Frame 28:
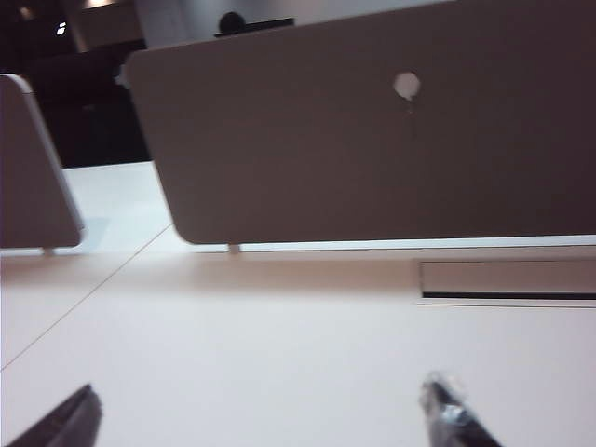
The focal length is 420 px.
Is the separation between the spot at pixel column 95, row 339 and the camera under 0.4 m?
No
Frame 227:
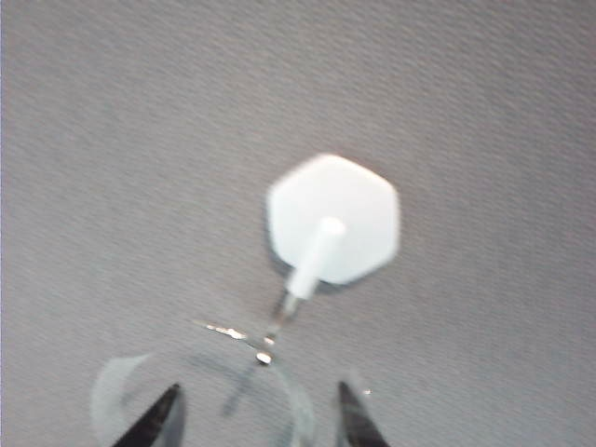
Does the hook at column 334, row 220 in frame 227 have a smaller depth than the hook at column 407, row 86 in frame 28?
Yes
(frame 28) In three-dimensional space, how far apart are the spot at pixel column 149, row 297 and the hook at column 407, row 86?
Around 0.488 m
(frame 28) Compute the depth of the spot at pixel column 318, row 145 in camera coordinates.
Around 0.629 m
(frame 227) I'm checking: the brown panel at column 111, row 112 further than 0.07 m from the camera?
Yes
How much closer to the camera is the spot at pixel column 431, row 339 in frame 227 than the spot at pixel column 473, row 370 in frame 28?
0.317 m
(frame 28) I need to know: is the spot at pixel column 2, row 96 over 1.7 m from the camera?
No
